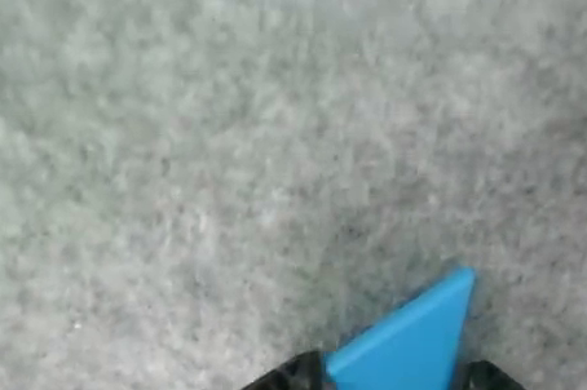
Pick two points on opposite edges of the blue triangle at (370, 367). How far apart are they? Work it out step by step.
True size ≈ 2.6 cm
Edge pixels: (325, 358), (450, 385)
Size in pixels = √((450 - 325)² + (385 - 358)²) = 128 px
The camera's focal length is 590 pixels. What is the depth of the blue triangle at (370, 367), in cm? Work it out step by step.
Distance = focal length × true size / size in pixels = 590 × 2.6 / 128 = 12.0 cm
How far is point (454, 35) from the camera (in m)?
0.11
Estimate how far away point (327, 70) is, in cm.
11.1
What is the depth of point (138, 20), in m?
0.11
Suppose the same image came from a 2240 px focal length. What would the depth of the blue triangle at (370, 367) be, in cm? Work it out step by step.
Distance = focal length × true size / size in pixels = 2240 × 2.6 / 128 = 45.5 cm
